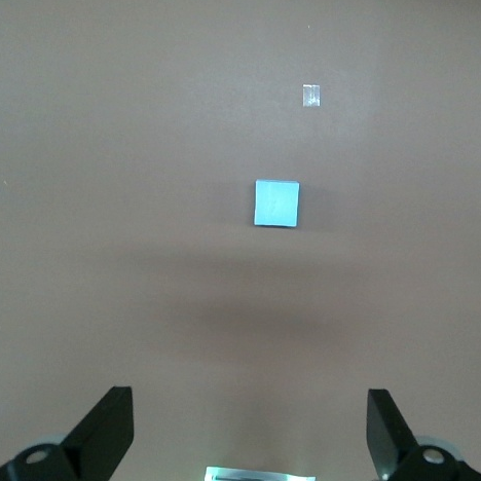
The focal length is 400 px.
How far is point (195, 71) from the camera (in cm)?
57.1
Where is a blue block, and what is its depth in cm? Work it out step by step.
Location: (276, 195)
Edges: (275, 225), (277, 180)
Apparent size = √((277 − 275)² + (225 − 180)²) = 45 px
Actual size ≈ 6.3 cm
Depth = focal length × actual size / apparent size = 400 × 6.3 / 45 = 56.0 cm
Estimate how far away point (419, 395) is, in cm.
67.9
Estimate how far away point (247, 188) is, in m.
0.606
